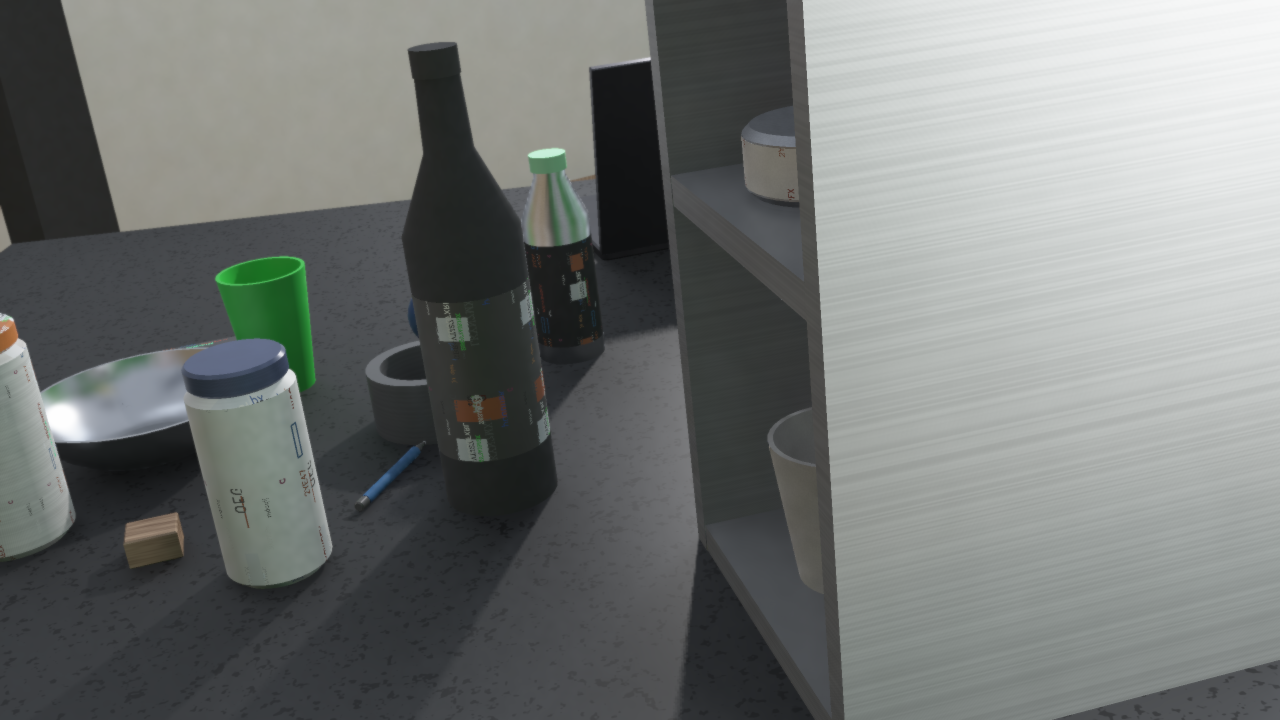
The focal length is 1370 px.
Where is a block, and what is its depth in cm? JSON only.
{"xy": [153, 540], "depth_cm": 88.2}
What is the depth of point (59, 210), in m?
2.121
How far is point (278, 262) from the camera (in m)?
1.151
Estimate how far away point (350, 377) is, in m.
1.161
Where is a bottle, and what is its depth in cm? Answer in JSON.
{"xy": [473, 308], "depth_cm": 84.7}
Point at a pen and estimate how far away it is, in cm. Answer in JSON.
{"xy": [388, 477], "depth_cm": 95.7}
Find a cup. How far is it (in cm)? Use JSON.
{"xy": [272, 308], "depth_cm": 110.0}
